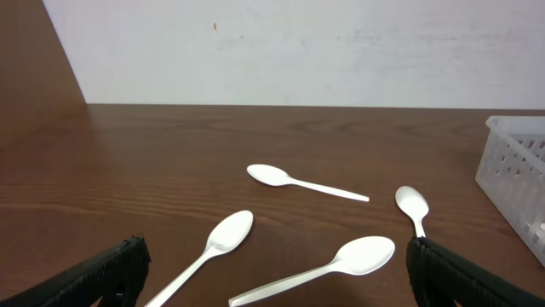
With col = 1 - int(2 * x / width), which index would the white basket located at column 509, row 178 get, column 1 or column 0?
column 0
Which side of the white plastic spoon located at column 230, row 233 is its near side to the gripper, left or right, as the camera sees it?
right
